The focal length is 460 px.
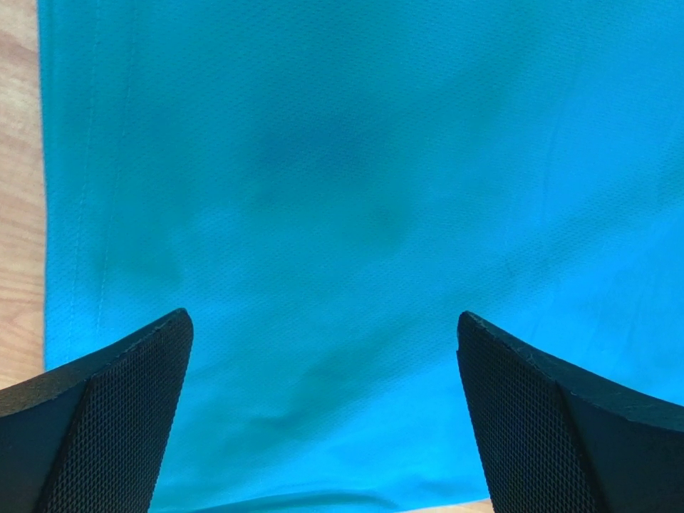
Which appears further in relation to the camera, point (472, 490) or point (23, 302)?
point (472, 490)

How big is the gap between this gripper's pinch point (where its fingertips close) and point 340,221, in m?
0.037

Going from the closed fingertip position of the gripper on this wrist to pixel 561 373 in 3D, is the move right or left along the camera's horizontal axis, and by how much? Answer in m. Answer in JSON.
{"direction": "right", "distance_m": 0.050}

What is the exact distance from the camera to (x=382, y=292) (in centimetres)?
18.7

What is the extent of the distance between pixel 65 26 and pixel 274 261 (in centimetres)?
9.2

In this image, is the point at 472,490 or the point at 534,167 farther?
the point at 472,490

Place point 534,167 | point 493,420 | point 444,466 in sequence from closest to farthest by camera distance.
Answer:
1. point 493,420
2. point 534,167
3. point 444,466

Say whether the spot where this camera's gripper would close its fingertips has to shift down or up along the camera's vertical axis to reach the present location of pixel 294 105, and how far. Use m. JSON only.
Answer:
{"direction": "up", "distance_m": 0.066}

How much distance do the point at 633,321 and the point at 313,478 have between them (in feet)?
0.604

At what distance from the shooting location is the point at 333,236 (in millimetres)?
168

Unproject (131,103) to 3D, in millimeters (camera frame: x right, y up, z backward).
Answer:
(-59, 43, -128)

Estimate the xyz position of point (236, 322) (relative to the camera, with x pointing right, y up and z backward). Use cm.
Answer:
(-4.1, -2.5, -17.6)

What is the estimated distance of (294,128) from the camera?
144 mm

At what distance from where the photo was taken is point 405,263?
183 millimetres

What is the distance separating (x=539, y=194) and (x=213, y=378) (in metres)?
0.150

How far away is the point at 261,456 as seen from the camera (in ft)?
0.715

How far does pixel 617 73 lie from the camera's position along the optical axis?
0.538 feet

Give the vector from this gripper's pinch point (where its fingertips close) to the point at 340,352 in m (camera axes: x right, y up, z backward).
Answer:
(0.005, -0.021, -0.049)

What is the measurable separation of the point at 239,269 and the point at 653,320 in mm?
217

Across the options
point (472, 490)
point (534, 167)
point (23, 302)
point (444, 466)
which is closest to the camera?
point (23, 302)

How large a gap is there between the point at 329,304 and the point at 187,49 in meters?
0.103

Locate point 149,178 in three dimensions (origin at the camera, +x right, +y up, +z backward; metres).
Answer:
(-0.059, 0.024, -0.140)

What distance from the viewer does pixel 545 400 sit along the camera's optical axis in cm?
9.0

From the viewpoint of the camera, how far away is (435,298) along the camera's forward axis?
0.197 metres

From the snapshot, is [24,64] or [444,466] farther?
[444,466]

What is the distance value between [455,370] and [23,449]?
0.630ft

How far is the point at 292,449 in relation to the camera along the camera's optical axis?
0.223 m
